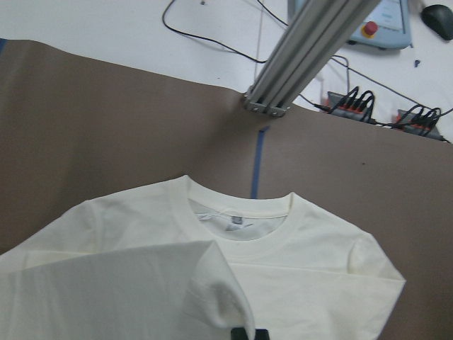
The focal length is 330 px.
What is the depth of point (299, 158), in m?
0.525
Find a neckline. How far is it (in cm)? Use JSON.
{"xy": [185, 189], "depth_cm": 43.5}
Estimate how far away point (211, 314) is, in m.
0.181
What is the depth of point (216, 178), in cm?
47.5
